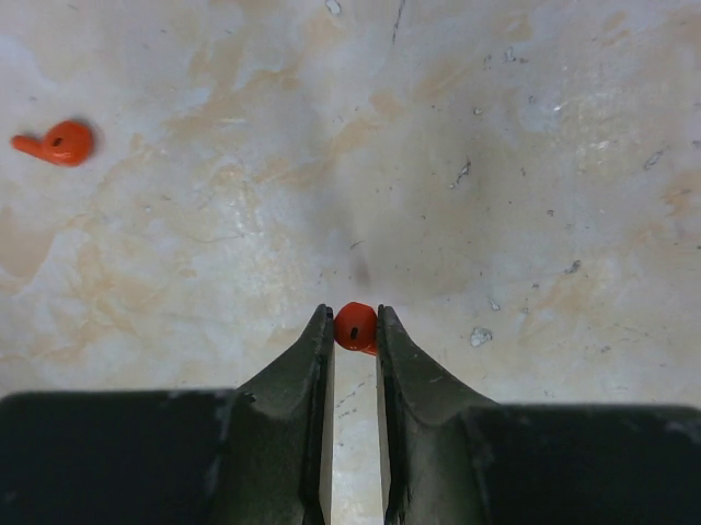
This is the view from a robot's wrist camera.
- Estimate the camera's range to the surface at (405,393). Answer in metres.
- It's about 0.076 metres away.
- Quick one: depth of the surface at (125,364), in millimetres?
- Estimated at 199 millimetres.
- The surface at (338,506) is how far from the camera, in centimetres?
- Estimated at 21.3 centimetres.
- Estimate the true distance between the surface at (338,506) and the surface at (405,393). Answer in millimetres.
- Approximately 170 millimetres.
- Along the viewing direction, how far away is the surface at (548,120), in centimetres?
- I'd estimate 13.9 centimetres.
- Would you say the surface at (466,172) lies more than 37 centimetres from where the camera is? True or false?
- False
